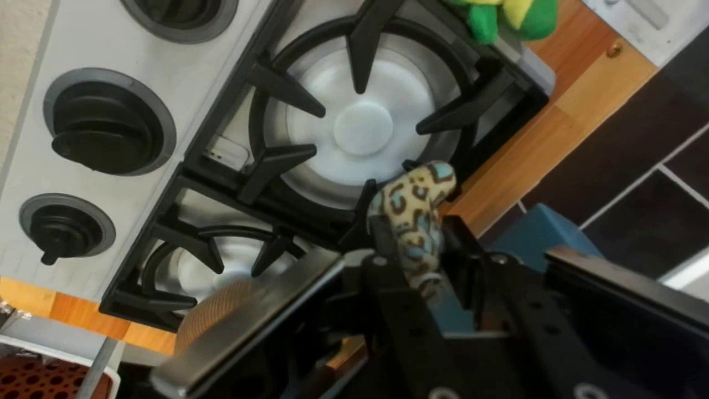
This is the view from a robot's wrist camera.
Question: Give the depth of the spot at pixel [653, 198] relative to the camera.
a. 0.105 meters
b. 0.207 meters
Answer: b

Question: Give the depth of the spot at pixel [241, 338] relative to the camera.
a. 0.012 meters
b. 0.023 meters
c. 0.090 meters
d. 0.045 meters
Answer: c

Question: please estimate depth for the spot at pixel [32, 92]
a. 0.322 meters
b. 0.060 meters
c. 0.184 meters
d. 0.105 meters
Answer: c

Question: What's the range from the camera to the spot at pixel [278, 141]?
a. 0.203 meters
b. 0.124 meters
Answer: a

